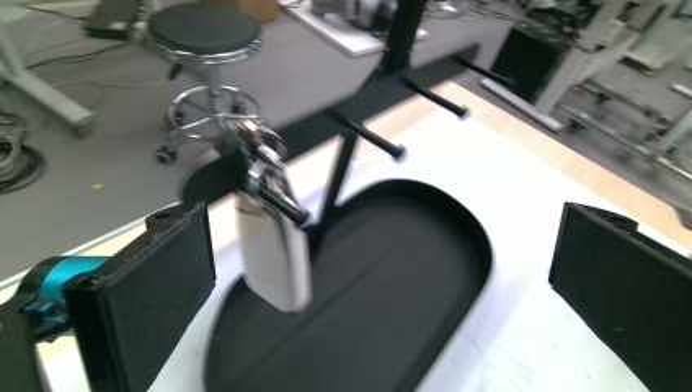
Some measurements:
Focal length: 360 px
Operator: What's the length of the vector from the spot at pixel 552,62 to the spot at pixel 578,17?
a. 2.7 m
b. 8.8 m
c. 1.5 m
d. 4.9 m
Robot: c
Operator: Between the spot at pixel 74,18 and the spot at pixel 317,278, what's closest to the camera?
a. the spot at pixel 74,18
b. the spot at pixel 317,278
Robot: b
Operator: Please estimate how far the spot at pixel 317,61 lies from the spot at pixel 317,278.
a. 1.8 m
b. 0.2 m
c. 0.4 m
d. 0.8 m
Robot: a
